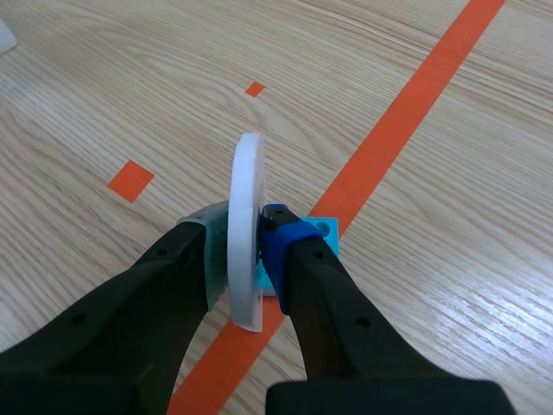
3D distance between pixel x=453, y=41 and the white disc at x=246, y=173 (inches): 7.6
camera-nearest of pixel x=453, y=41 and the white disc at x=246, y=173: white disc at x=246, y=173
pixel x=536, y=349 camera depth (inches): 5.5
